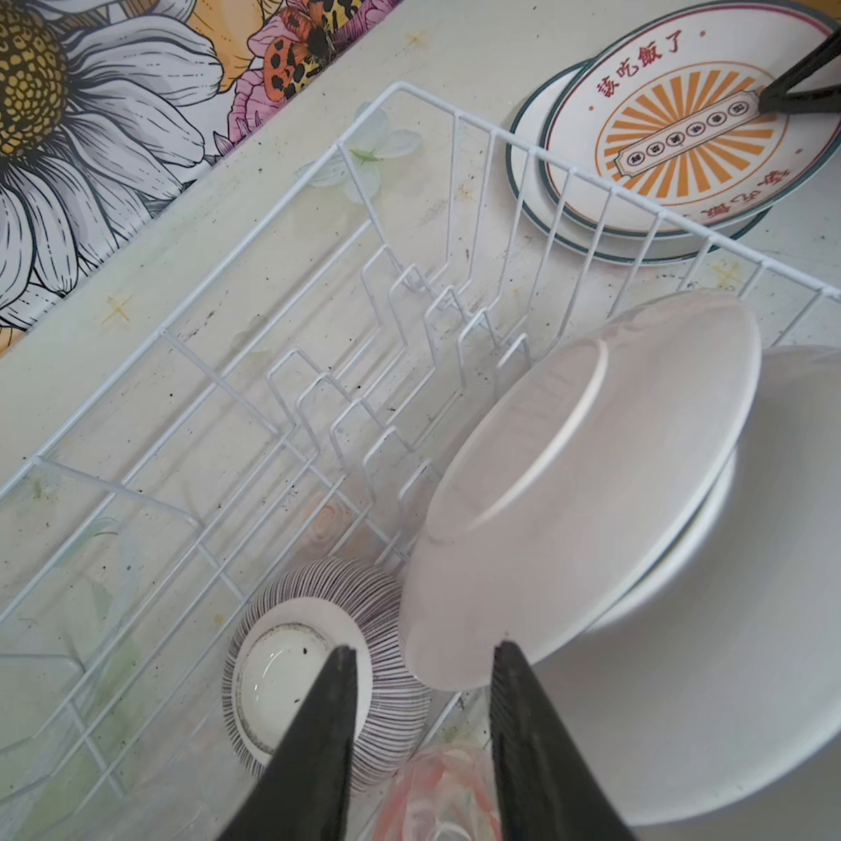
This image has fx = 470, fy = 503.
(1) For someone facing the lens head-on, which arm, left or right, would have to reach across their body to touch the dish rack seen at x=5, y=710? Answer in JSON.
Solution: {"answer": "left"}
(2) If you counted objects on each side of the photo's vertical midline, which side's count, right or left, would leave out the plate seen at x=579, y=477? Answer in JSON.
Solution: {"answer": "left"}
